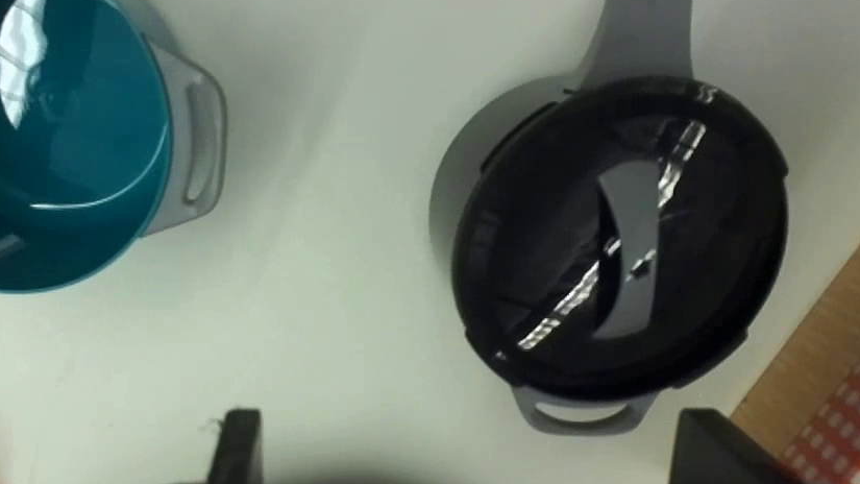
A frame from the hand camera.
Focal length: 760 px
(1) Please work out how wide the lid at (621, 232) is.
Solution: 4.4 inches
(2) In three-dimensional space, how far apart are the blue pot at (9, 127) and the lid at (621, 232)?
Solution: 9.5 inches
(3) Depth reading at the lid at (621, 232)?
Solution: 9.5 inches
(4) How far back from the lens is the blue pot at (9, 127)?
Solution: 12.4 inches
